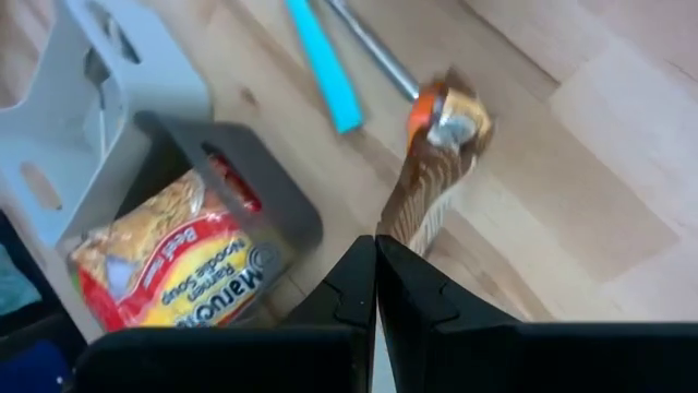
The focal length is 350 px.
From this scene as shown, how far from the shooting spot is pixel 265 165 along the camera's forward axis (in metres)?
0.262

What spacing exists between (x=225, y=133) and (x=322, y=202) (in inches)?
3.41

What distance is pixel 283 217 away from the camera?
23.8 cm

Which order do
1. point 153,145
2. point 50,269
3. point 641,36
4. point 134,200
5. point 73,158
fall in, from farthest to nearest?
point 50,269
point 73,158
point 134,200
point 153,145
point 641,36

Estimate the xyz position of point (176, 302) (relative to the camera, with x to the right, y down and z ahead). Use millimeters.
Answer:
(-117, 76, 242)

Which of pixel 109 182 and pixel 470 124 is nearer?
pixel 470 124

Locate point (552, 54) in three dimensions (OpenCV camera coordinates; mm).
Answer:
(108, -72, 183)

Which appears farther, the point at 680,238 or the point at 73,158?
the point at 73,158

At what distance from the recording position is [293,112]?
0.262m

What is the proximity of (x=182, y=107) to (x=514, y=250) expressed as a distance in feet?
0.825

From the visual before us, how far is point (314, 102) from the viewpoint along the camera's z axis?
0.252 meters

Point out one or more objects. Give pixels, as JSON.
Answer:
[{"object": "orange-brown snack packet", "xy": [436, 164]}]

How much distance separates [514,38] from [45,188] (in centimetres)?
41.4

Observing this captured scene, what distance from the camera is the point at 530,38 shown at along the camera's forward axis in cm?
18.6

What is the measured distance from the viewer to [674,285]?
7.00 inches

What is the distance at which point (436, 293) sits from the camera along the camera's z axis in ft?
0.226

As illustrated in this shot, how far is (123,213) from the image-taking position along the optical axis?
0.293 meters

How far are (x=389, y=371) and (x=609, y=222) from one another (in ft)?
0.570
